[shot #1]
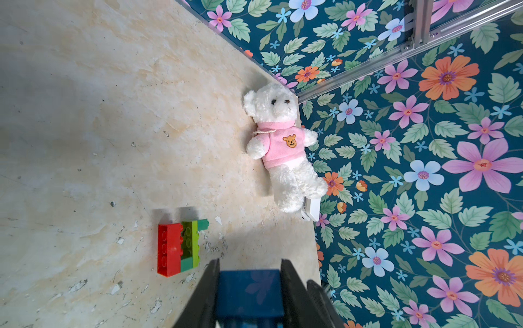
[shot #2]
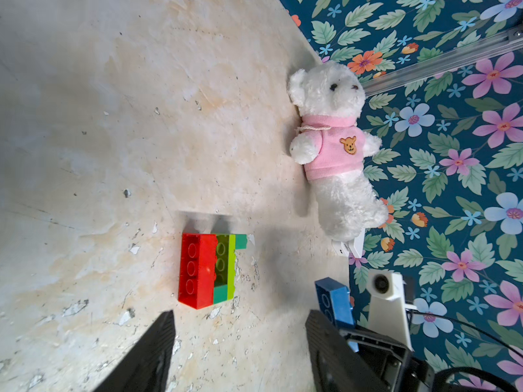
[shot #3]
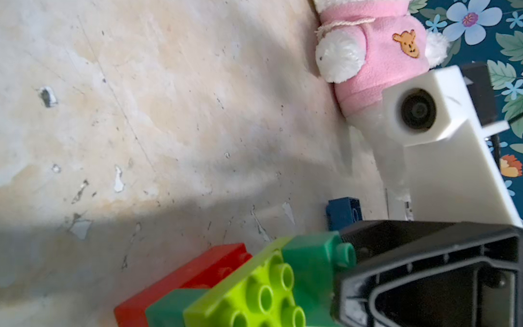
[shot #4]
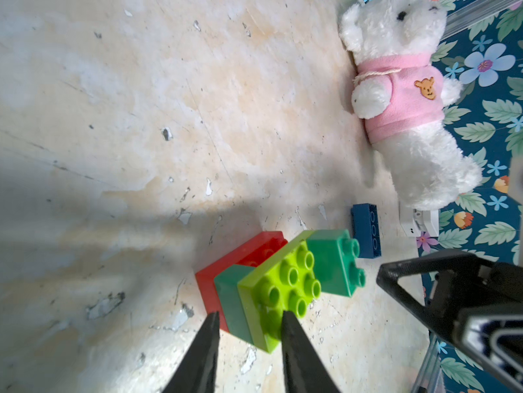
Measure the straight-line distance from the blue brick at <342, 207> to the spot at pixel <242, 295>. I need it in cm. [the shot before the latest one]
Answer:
Around 19.6 cm, point to point.
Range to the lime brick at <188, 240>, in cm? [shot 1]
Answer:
28.4 cm, roughly.
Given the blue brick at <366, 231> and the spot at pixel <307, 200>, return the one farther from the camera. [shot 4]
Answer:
I'd go with the blue brick at <366, 231>.
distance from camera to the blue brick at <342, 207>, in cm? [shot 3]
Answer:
Maybe 28.0 cm.
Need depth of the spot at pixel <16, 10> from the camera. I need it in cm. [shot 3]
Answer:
Depth: 10.5 cm.
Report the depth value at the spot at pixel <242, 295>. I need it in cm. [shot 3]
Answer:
Roughly 9.9 cm.
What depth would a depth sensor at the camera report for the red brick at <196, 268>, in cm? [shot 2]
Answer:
That's 20.3 cm.
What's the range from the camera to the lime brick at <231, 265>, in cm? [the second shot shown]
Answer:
The camera is 23.4 cm from the lime brick at <231, 265>.
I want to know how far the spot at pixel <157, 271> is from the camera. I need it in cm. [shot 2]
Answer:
Maybe 19.8 cm.
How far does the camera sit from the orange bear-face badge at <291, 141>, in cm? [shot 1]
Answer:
About 45.6 cm from the camera.
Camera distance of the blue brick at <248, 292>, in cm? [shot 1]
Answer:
That's 7.7 cm.
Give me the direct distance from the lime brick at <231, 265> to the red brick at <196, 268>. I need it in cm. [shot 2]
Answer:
~4.2 cm
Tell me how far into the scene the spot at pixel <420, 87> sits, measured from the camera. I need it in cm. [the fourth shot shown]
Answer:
Looks like 32.5 cm.
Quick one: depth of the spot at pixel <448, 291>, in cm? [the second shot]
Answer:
I'd say 59.5 cm.
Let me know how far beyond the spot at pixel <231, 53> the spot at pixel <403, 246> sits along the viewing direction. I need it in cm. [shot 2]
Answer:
35.5 cm, approximately.
